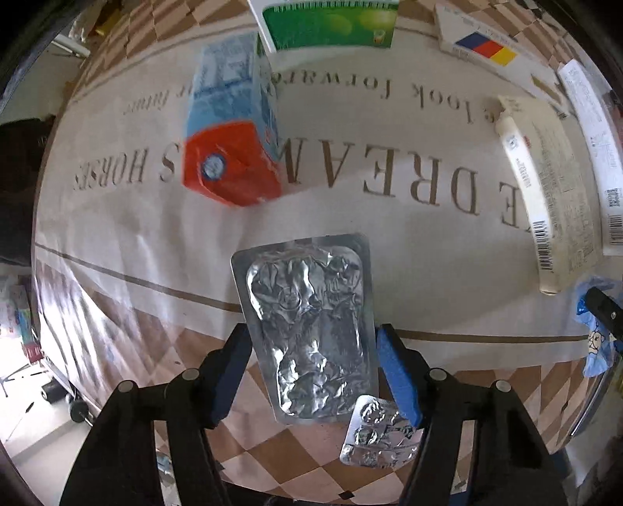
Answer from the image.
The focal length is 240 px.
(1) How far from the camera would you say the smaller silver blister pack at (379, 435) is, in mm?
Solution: 102 millimeters
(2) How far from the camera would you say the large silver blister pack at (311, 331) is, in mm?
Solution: 107 millimeters
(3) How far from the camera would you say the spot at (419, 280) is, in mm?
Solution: 104 millimeters
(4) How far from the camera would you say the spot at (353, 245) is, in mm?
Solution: 102 millimeters
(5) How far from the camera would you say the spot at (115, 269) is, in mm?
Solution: 127 millimeters
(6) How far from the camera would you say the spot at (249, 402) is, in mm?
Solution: 121 millimeters
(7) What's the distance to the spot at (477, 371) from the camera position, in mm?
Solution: 102 millimeters
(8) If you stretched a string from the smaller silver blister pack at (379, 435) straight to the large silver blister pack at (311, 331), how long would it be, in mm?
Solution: 74 millimeters
